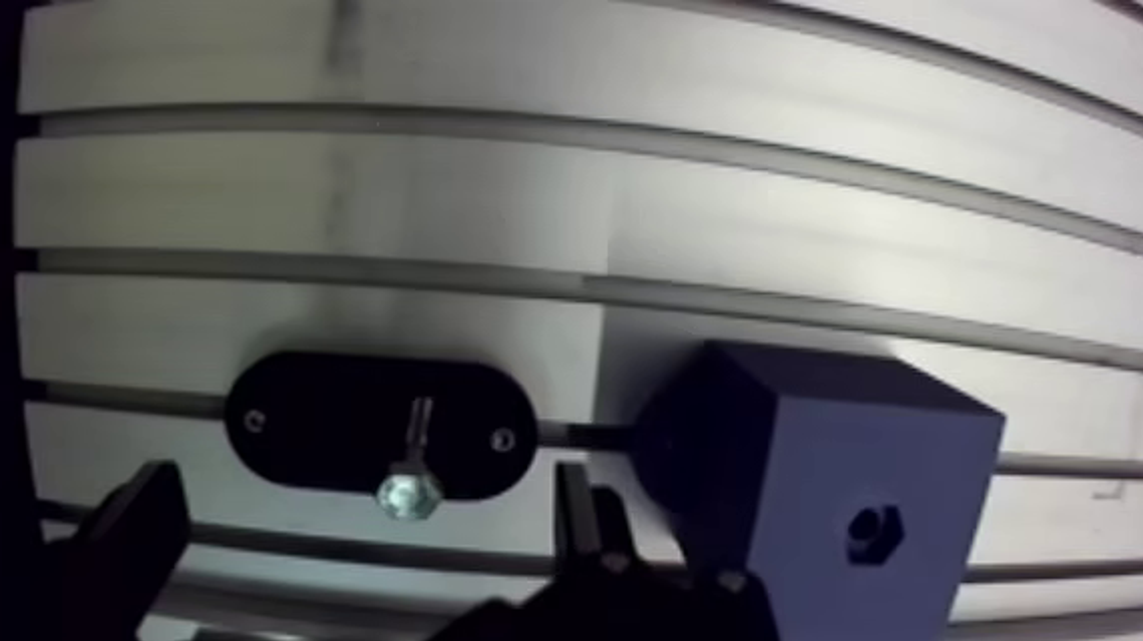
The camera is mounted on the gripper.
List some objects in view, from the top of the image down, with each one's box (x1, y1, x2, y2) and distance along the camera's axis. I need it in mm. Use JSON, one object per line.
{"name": "black oval plate", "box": [225, 353, 537, 501], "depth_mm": 243}
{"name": "silver metal bolt", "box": [377, 469, 443, 521], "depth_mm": 205}

